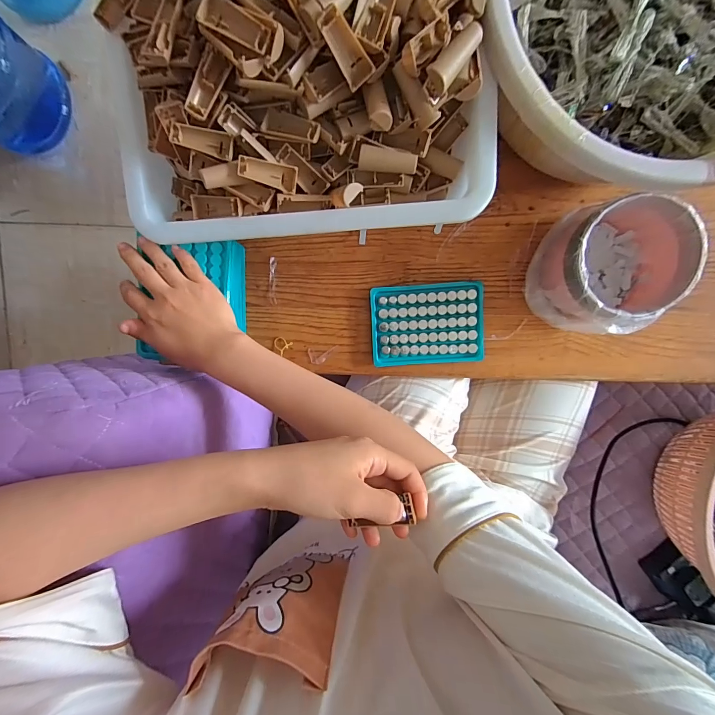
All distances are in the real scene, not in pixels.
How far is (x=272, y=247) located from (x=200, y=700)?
423 millimetres

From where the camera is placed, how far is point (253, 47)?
0.260 m

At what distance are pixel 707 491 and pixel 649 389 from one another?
0.175 metres

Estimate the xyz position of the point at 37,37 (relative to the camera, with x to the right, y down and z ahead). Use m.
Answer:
(-0.794, -0.783, 0.876)

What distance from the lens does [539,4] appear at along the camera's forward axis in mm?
350

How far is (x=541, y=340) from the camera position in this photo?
17.98 inches

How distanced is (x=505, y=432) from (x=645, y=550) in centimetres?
31.2

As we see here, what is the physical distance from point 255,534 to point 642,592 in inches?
23.11

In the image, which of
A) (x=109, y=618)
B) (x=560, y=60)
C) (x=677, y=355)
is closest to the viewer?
(x=109, y=618)

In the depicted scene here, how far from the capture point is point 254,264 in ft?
1.452

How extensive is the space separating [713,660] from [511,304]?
1.720 feet

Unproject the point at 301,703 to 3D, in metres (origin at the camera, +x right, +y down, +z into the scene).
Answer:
(-0.036, 0.215, 0.206)

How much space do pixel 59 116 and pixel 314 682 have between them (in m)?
1.223

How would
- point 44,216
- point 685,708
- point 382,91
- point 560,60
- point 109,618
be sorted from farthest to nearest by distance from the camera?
point 44,216 > point 560,60 > point 382,91 > point 109,618 > point 685,708

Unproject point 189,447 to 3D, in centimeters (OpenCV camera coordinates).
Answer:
(-15.9, 8.5, 31.8)

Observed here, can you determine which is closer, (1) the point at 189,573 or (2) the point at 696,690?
(2) the point at 696,690

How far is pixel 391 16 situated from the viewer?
0.279 meters

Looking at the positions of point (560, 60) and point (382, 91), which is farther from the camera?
point (560, 60)

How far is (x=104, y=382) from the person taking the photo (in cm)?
29.4

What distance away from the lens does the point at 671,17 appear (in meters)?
0.345

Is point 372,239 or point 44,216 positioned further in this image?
point 44,216

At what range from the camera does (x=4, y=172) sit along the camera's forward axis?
2.898 feet

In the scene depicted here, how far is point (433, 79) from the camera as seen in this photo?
0.279m
